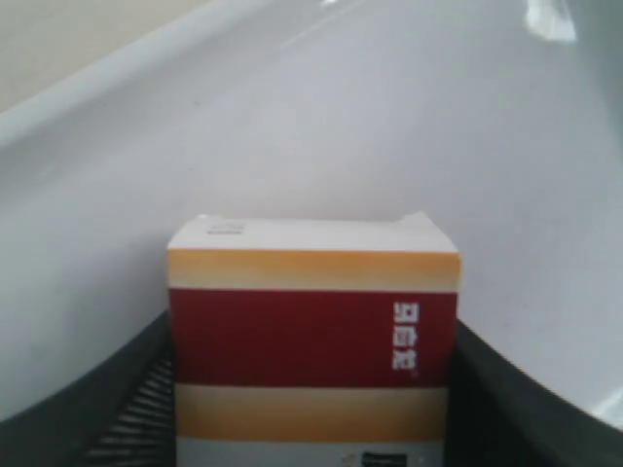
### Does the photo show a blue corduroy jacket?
nope

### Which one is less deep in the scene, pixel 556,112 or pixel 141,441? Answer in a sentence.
Looking at pixel 556,112 and pixel 141,441, the camera sits closer to pixel 141,441.

